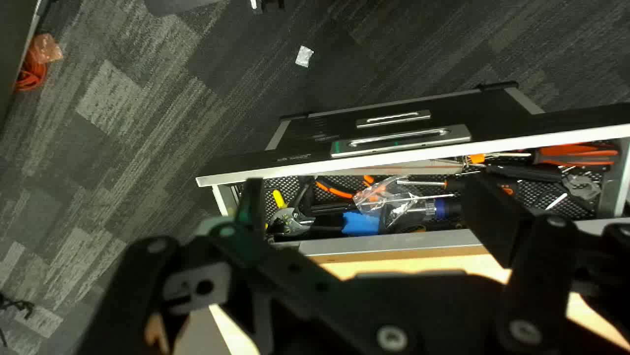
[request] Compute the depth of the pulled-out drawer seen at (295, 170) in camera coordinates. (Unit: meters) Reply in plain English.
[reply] By my estimate, the pulled-out drawer seen at (295, 170) is 0.63 metres from the camera.
